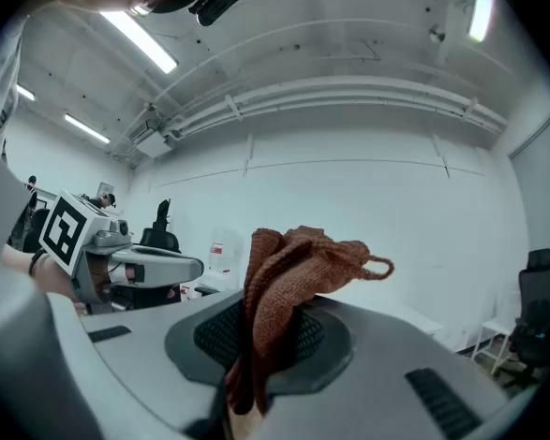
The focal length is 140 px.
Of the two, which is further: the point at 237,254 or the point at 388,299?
the point at 237,254

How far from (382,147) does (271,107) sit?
4.658 feet

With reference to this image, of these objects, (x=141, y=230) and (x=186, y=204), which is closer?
(x=186, y=204)

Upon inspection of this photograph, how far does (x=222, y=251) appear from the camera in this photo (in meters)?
1.334

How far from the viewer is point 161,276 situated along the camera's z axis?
0.122 metres

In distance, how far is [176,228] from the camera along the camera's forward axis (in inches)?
76.31

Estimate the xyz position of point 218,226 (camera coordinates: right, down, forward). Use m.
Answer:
(-0.710, 0.077, 1.706)

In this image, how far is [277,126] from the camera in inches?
73.29

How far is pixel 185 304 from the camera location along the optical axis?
66 mm

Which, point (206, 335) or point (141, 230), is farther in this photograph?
point (141, 230)

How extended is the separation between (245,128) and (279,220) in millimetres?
1685

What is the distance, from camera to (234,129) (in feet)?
6.949

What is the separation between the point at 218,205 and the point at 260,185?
0.630 metres

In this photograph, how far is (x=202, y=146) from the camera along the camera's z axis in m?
2.275

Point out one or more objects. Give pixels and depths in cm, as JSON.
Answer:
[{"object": "cloth", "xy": [292, 276], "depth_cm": 7.5}]

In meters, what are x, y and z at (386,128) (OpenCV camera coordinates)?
(1.443, -1.166, 1.376)

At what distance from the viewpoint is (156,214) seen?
2.238 meters

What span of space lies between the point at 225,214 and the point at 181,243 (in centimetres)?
86.9
